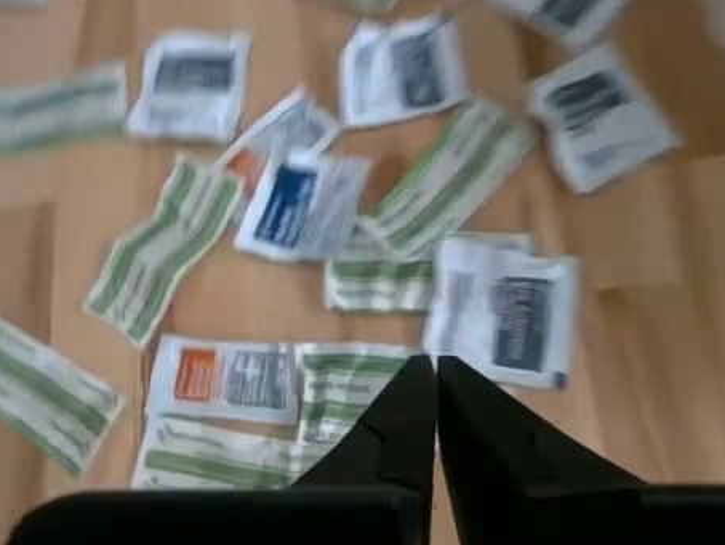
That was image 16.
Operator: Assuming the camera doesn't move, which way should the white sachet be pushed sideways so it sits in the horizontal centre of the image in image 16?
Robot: right
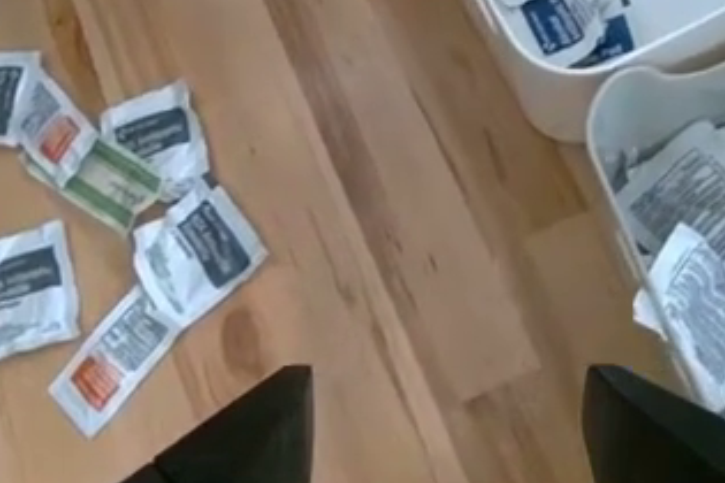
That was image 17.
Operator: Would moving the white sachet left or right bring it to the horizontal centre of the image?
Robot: right
